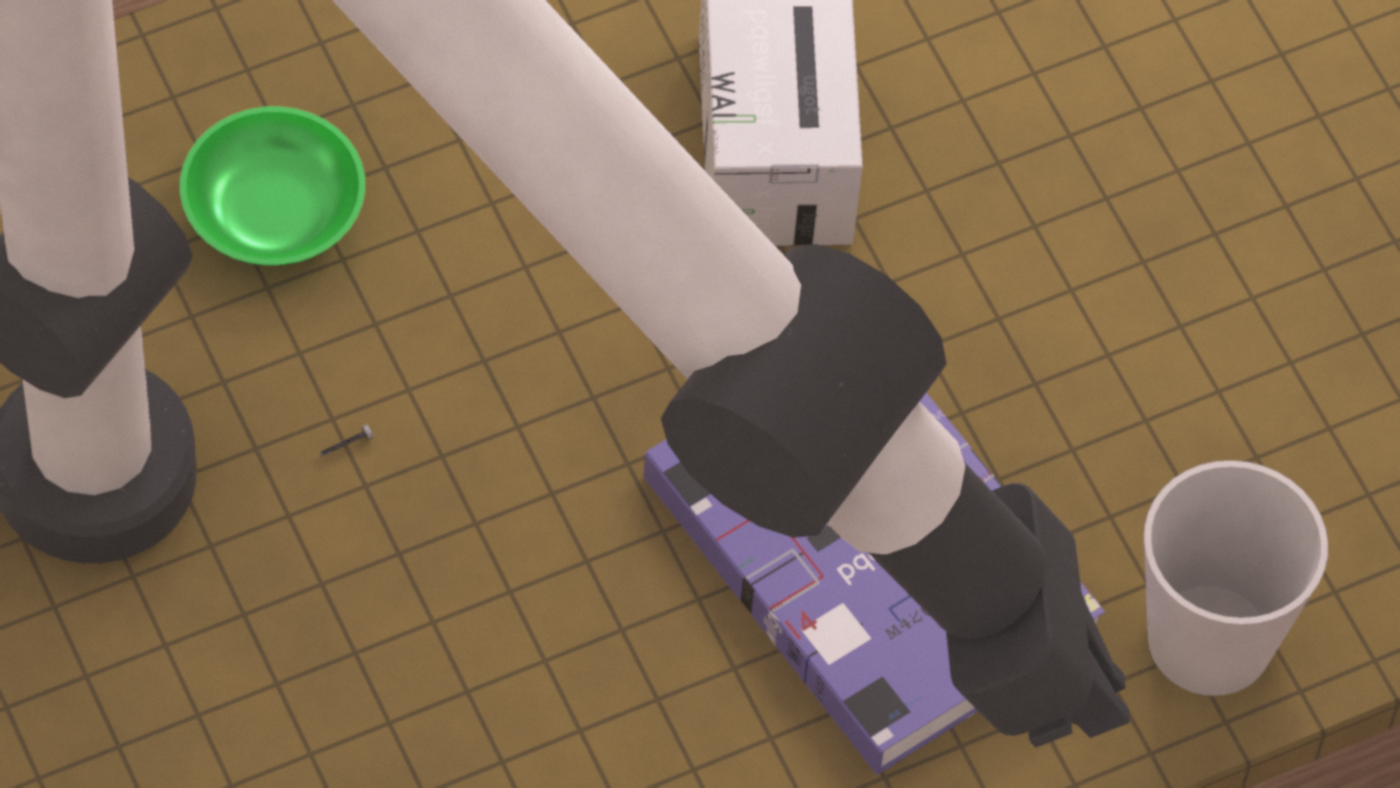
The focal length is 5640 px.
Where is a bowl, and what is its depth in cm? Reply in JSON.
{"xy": [272, 185], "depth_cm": 273.1}
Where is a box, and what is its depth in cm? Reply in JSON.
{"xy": [783, 115], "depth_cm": 268.1}
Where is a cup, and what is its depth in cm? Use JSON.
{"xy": [1228, 572], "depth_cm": 263.4}
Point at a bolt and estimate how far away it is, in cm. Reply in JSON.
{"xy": [343, 443], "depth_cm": 266.3}
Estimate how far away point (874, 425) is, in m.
2.026
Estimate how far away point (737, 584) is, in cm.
262.7
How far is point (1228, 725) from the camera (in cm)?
261.4
